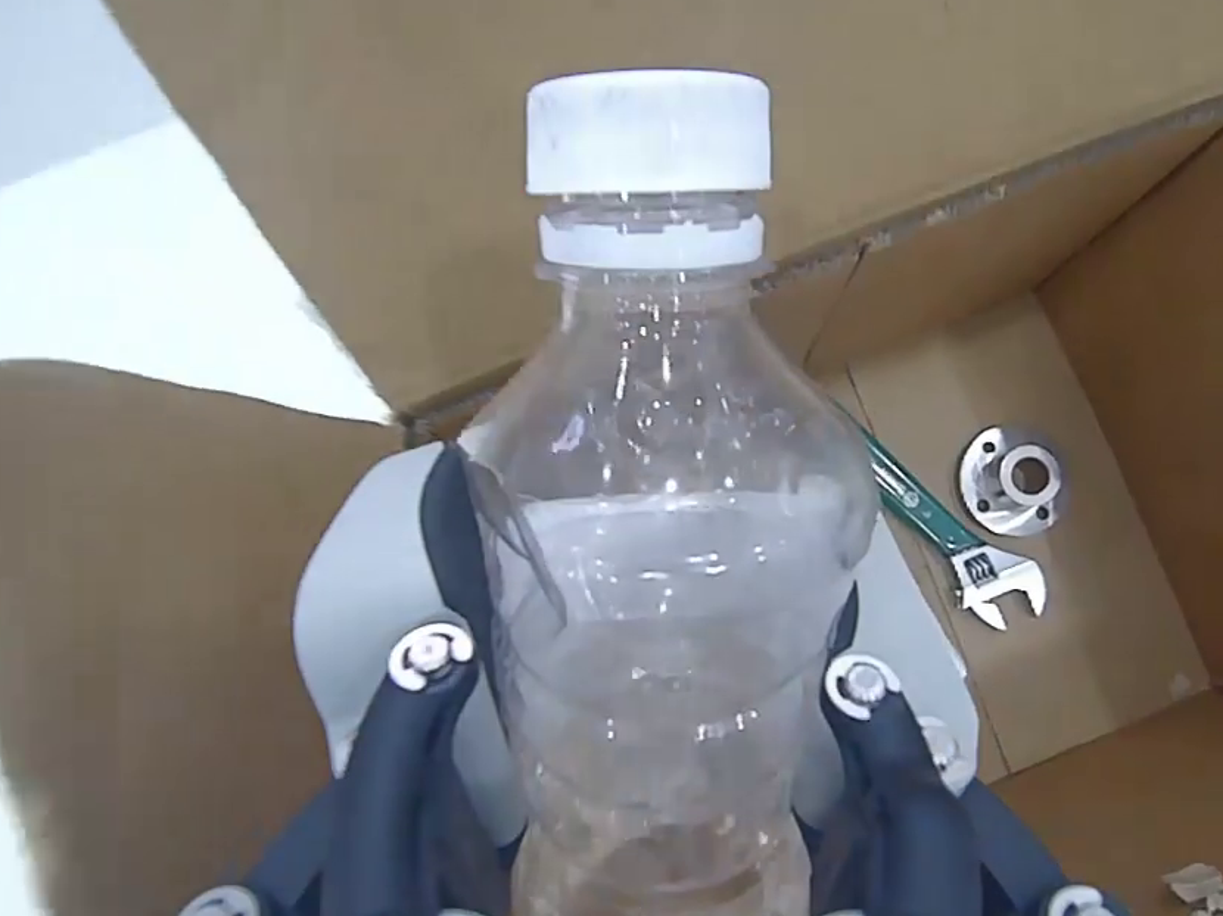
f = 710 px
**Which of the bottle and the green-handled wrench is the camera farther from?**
the green-handled wrench

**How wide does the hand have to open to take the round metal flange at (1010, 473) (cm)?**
5.3 cm

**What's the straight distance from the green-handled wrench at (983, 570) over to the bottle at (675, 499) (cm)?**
31.0 cm

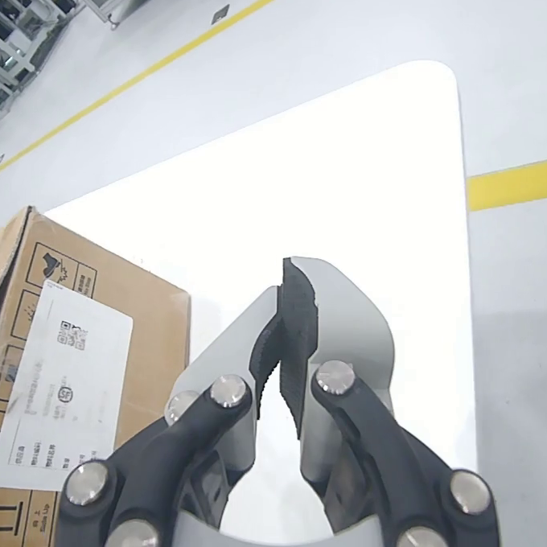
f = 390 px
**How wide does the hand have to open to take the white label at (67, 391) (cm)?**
7.1 cm

